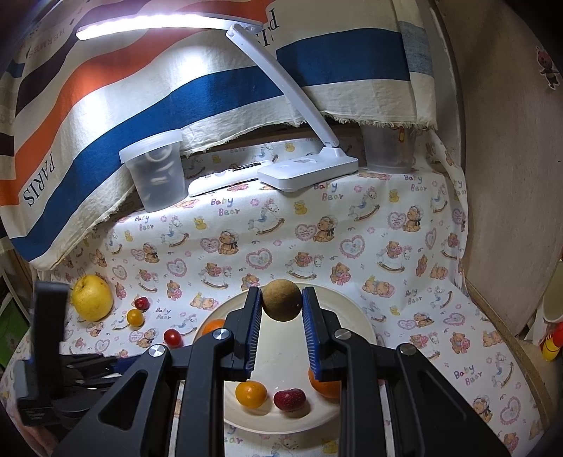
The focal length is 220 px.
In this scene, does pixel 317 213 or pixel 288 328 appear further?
pixel 317 213

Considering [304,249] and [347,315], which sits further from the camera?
[304,249]

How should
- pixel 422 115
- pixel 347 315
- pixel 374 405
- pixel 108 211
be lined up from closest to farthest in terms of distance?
1. pixel 374 405
2. pixel 422 115
3. pixel 347 315
4. pixel 108 211

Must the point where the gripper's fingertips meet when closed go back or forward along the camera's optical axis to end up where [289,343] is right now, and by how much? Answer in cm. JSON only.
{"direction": "forward", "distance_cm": 9.0}

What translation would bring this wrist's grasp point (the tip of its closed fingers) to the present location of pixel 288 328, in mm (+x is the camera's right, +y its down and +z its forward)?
(7, 72, 110)

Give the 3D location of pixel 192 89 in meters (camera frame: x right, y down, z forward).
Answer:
(-0.127, -0.210, 0.235)

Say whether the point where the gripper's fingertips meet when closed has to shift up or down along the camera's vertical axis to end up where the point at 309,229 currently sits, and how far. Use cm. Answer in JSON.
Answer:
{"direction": "up", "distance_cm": 4.7}

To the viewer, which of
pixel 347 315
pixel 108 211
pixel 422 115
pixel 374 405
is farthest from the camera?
pixel 108 211

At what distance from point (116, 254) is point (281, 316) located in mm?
333

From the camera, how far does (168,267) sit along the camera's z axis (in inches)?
12.03

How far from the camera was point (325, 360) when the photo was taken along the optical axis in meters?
0.070

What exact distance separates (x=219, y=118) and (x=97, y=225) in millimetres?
276

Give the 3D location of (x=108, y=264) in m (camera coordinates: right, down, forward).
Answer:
(-0.317, 0.051, 0.300)

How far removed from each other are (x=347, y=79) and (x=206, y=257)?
0.295m

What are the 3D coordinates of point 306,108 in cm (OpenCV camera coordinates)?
(3.2, -16.5, 24.1)

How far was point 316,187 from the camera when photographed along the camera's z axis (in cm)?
26.0

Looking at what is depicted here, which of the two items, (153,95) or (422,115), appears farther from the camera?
(153,95)

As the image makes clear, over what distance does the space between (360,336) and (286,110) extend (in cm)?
33.5

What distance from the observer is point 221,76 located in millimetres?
239

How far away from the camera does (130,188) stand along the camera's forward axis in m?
0.283

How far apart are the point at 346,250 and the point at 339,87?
0.215 meters

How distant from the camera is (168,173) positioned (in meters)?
0.269

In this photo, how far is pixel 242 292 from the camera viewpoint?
0.277 m

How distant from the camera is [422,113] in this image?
0.160 metres

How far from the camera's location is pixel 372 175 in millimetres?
263

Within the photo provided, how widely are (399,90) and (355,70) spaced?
52 mm

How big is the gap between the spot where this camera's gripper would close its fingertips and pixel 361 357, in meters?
0.071
